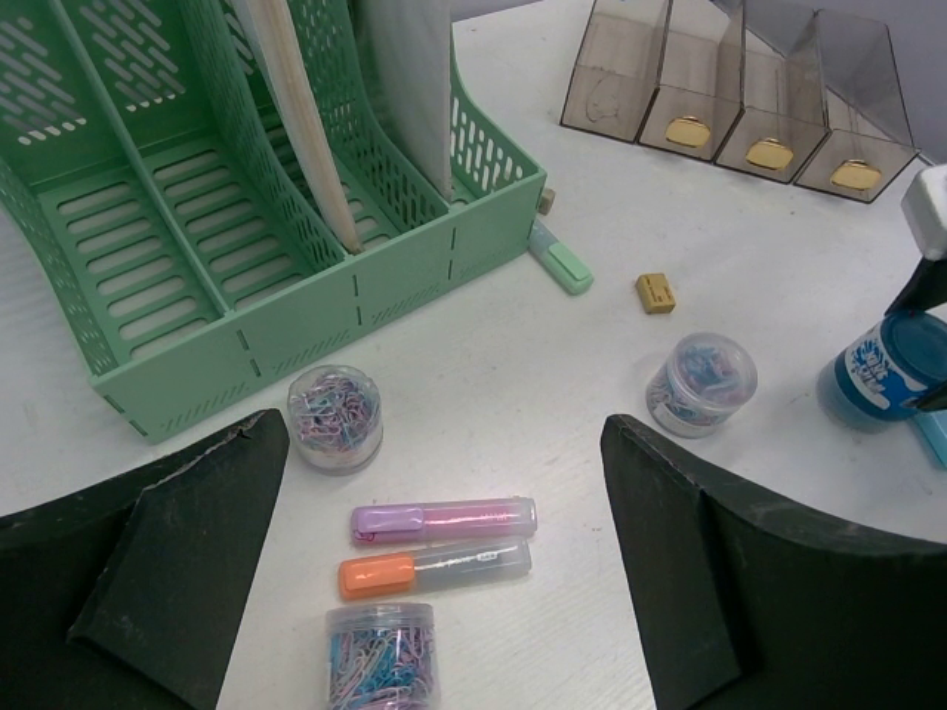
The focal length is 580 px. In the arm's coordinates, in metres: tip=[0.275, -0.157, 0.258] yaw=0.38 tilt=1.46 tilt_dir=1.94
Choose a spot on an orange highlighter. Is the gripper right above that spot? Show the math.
Orange highlighter: at (484, 561)
Going straight down, the gripper lands at: (416, 602)
Offset right in the image ≈ 0.040 m
Offset up in the image ≈ 0.023 m
Image right, in the arm's axes = (cos(yaw), sin(yaw)) = (cos(0.38), sin(0.38)) = (0.929, 0.371)
Image up, in the arm's axes = (-sin(yaw), cos(yaw)) = (-0.371, 0.929)
Move = offset right × image right + offset up × image up = 0.040 × (0.929, 0.371) + 0.023 × (-0.371, 0.929) = (0.029, 0.036) m
Target = tip + move = (0.275, -0.157) + (0.029, 0.036) = (0.304, -0.121) m
Length of the move = √(0.029² + 0.036²) = 0.046 m
Lined up (within 0.02 m)? 0.046 ≥ 0.02, so no
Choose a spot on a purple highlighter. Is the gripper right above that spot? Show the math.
Purple highlighter: at (505, 516)
Going straight down, the gripper lands at: (416, 602)
Offset right in the image ≈ 0.053 m
Offset up in the image ≈ 0.050 m
Image right, in the arm's axes = (cos(yaw), sin(yaw)) = (cos(0.38), sin(0.38)) = (0.929, 0.371)
Image up, in the arm's axes = (-sin(yaw), cos(yaw)) = (-0.371, 0.929)
Move = offset right × image right + offset up × image up = 0.053 × (0.929, 0.371) + 0.050 × (-0.371, 0.929) = (0.031, 0.066) m
Target = tip + move = (0.275, -0.157) + (0.031, 0.066) = (0.306, -0.091) m
Length of the move = √(0.031² + 0.066²) = 0.073 m
Lined up (within 0.02 m)? 0.073 ≥ 0.02, so no
